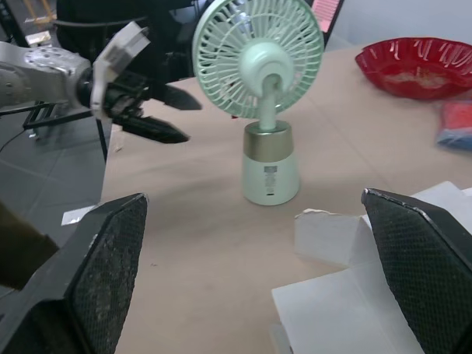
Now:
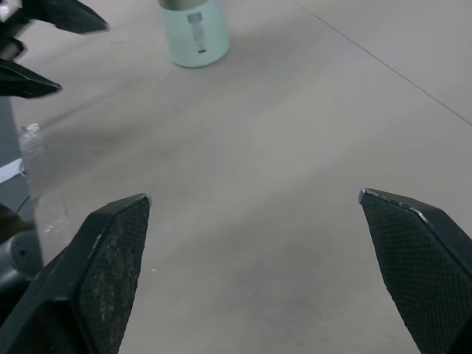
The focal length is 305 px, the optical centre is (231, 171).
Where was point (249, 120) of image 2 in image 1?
[300, 278]
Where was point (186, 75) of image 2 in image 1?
[251, 210]
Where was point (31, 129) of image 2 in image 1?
hidden
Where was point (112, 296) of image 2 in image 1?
on the gripper
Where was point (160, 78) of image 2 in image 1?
[227, 206]
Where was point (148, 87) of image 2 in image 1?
[214, 213]
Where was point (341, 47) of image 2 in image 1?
hidden
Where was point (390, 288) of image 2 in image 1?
on the gripper
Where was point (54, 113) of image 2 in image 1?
hidden
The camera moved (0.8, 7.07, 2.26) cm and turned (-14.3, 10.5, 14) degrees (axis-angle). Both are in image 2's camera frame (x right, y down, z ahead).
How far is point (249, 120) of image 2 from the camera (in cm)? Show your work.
In image 1: (300, 278)
Lens distortion: small
Without the rotation = (300, 278) rotated by (14.3, -10.5, -14) degrees = (254, 185)
Parallax in y = 185 − 120 = 65 px
Pixels from centre = 185 − 171 = 14 px
Depth = (focal length × move down − pixels from centre × move ahead) / parallax = (305 × 7.07 − 14 × 2.26) / 65 = (2156.35 − 31.64) / 65 = 2124.71 / 65 = 32.7 cm
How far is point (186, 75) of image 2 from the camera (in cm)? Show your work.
In image 1: (251, 210)
Lens distortion: small
Without the rotation = (251, 210) rotated by (14.3, -10.5, -14) degrees = (195, 135)
Parallax in y = 135 − 75 = 60 px
Pixels from centre = 135 − 171 = -36 px
Depth = (focal length × move down − pixels from centre × move ahead) / parallax = (305 × 7.07 − (-36) × 2.26) / 60 = (2156.35 − (-81.36)) / 60 = 2237.71 / 60 = 37.3 cm
